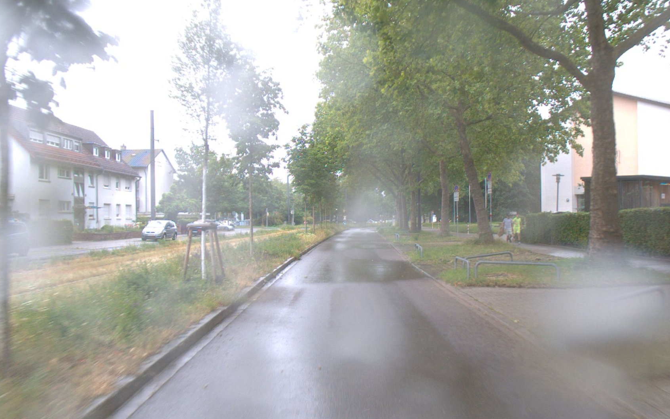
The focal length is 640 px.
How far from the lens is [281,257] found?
21648 millimetres

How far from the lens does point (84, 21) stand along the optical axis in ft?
18.9

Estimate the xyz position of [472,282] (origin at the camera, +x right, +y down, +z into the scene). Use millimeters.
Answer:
(3126, 1586, 14444)

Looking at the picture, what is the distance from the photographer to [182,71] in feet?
43.1

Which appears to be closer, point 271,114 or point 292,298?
point 292,298

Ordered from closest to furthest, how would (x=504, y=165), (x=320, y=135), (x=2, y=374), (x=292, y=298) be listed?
(x=2, y=374), (x=292, y=298), (x=504, y=165), (x=320, y=135)

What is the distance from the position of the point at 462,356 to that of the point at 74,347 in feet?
13.9

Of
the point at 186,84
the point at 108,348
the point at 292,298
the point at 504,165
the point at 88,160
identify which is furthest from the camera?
the point at 88,160

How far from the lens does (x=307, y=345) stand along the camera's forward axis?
776 centimetres

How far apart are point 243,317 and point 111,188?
58688 mm

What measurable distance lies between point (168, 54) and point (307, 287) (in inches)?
222

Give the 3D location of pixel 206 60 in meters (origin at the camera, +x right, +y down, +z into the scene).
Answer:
(-2.58, -2.86, 12.94)

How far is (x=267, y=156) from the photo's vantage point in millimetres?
19615

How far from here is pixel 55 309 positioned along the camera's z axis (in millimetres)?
8084

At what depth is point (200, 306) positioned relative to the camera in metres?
9.81

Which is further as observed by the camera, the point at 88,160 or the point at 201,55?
the point at 88,160

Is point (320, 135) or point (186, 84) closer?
point (186, 84)

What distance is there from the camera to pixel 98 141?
70.0 meters

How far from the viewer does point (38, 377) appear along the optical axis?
567 centimetres

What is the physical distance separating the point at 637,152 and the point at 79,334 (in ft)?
237

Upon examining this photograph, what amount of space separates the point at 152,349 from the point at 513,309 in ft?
19.9

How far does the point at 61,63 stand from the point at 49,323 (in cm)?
252

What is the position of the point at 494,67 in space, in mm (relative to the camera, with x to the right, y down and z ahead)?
(4597, -3901, 18257)
